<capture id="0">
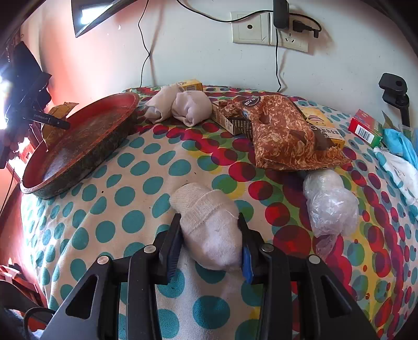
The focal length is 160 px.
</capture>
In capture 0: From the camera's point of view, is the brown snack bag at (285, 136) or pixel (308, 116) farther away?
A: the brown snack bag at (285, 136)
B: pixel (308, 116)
B
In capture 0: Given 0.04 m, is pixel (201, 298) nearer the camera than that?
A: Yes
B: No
B
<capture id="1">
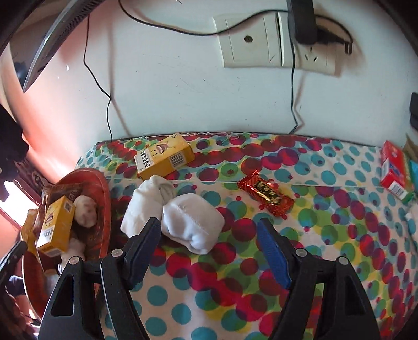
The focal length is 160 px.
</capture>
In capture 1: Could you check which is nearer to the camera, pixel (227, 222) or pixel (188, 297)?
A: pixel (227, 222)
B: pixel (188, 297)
B
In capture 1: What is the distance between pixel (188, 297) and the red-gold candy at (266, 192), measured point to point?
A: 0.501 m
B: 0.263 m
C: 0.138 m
C
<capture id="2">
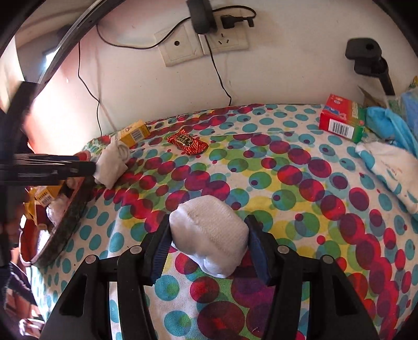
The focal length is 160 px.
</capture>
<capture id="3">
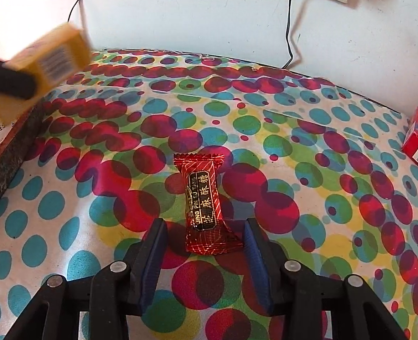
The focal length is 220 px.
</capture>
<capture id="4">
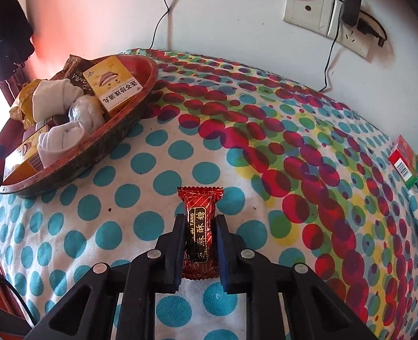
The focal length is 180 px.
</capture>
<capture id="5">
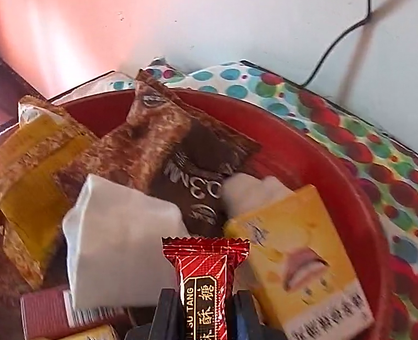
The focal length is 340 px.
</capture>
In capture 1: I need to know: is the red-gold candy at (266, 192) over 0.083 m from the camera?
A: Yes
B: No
A
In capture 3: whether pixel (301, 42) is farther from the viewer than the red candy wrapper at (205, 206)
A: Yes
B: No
A
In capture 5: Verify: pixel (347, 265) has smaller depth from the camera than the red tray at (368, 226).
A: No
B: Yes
B
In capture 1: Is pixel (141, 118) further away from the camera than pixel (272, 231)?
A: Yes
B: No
A
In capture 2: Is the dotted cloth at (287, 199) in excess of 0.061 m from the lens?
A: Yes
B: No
A
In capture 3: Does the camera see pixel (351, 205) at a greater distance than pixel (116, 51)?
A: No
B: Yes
A
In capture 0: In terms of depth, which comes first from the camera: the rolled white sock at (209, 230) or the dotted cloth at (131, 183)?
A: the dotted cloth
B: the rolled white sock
B
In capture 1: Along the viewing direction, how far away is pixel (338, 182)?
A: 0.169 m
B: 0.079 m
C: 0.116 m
A
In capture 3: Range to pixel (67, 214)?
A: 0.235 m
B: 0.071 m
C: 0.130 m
C
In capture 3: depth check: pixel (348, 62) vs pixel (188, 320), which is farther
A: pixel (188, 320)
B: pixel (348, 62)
B
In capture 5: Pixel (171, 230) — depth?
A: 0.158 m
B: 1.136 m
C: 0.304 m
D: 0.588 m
A
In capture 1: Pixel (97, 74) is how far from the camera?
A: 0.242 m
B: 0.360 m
A
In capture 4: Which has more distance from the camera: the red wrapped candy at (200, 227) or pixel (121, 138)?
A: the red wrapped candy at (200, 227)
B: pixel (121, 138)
B
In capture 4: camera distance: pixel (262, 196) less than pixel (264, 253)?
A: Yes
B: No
B
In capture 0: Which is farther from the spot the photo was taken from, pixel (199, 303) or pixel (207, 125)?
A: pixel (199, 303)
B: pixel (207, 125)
B
